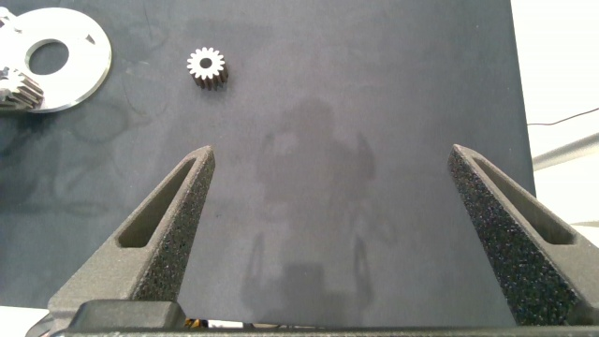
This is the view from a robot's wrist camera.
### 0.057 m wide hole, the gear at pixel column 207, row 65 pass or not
Yep.

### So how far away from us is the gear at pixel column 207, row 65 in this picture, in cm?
35.5 cm.

